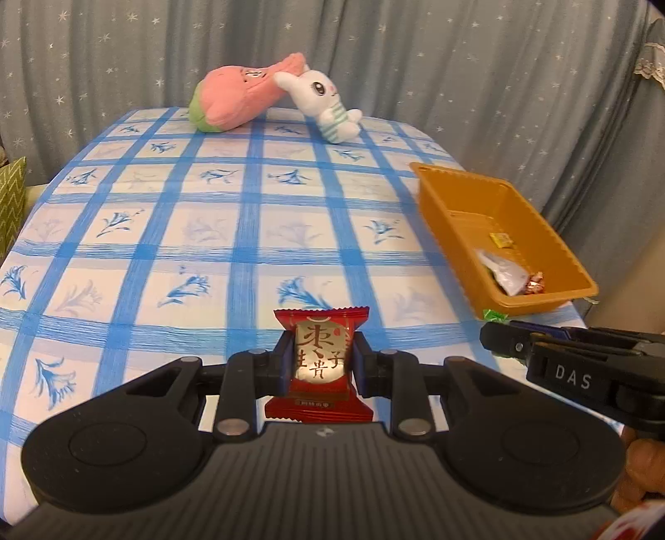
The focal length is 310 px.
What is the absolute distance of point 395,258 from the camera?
0.370 m

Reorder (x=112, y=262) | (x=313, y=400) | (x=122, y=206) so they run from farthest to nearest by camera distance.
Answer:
(x=122, y=206) > (x=112, y=262) > (x=313, y=400)

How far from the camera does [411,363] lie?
3.60 inches

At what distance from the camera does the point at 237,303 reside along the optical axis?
11.22 inches

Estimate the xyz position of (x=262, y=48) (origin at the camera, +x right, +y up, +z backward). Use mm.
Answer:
(-168, 583, -686)

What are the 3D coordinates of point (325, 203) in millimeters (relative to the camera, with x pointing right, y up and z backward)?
(2, 83, -427)

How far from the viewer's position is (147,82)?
625 millimetres

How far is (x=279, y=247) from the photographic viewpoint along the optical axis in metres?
0.349

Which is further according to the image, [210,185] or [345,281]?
[210,185]

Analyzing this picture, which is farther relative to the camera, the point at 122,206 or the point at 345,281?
the point at 122,206

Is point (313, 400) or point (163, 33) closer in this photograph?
point (313, 400)

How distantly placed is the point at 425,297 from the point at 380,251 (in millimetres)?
82

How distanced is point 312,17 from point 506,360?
30.46 inches

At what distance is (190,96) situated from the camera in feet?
2.246

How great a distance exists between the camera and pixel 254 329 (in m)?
0.269

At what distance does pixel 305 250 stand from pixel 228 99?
1.109 feet

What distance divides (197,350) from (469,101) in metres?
0.970

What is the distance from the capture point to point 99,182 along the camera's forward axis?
0.380m

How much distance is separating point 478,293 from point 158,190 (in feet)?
1.419

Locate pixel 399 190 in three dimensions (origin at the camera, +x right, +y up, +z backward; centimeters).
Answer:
(12.4, 12.0, -49.0)

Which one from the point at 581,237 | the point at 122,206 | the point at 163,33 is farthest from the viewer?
the point at 581,237

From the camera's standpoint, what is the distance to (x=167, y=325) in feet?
0.826

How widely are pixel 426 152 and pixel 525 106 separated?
0.612m
